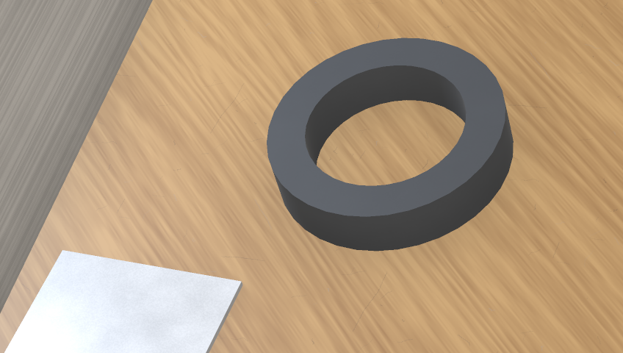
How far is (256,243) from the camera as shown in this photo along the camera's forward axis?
100.2cm

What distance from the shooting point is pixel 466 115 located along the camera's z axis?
39.12 inches

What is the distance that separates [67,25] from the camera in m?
1.047

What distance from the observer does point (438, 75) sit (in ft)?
3.337

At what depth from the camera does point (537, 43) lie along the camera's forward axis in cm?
104.9

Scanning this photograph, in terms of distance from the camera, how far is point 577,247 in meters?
0.958

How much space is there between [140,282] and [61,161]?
0.089 meters

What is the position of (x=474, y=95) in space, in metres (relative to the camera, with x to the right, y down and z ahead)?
(0.075, -0.038, 1.001)

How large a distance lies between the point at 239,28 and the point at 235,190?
0.369 feet

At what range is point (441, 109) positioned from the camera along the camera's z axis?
103.3 centimetres

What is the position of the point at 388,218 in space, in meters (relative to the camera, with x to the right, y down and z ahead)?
(0.034, 0.019, 0.965)

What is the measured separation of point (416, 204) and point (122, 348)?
0.147 m

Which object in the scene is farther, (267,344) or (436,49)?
(436,49)

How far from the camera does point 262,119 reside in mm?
1056

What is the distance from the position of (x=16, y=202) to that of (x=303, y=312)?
0.150m

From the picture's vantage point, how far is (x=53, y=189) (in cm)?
104.7

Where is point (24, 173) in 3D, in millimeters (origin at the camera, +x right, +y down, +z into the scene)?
(-135, -2, 1019)

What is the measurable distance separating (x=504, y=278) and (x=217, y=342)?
131 millimetres

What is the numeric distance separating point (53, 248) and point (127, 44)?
0.133 metres
